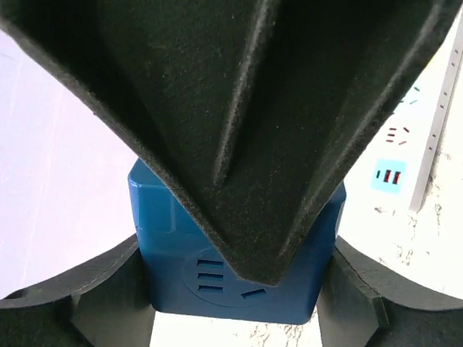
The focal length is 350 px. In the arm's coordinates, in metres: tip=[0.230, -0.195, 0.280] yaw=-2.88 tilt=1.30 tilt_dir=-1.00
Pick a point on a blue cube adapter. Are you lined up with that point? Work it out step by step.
Blue cube adapter: at (192, 282)
Where the gripper would land, going straight down: (458, 260)
Offset right in the picture ≈ 0.018 m (measured in the arm's xy plane; from this camera angle, the point appears left of the landing spot)
Offset up in the picture ≈ -0.022 m
Picture right, in the arm's axes = (cos(yaw), sin(yaw)) = (cos(-2.88), sin(-2.88)) = (-0.966, -0.259)
Picture up, in the arm's axes = (-sin(yaw), cos(yaw)) = (0.259, -0.966)
Move = offset right · picture right + offset up · picture up = 0.018 · (-0.966, -0.259) + (-0.022) · (0.259, -0.966) = (-0.023, 0.017) m
New position = tip + move = (0.230, -0.195) + (-0.023, 0.017) = (0.207, -0.178) m
Distance to move = √((-0.023)² + 0.017²) = 0.029 m
Lined up (within 0.02 m)? 0.029 ≥ 0.02, so no
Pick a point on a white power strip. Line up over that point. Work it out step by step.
White power strip: at (389, 175)
Where the gripper would land, going straight down: (458, 260)
Offset right in the picture ≈ -0.039 m
Offset up in the picture ≈ 0.086 m
Picture right, in the arm's axes = (cos(yaw), sin(yaw)) = (cos(-2.88), sin(-2.88)) = (-0.966, -0.259)
Picture up, in the arm's axes = (-sin(yaw), cos(yaw)) = (0.259, -0.966)
Move = offset right · picture right + offset up · picture up = -0.039 · (-0.966, -0.259) + 0.086 · (0.259, -0.966) = (0.060, -0.073) m
New position = tip + move = (0.230, -0.195) + (0.060, -0.073) = (0.290, -0.268) m
Distance to move = √(0.060² + (-0.073)²) = 0.094 m
Lined up before the move (within 0.02 m)? 0.094 ≥ 0.02, so no
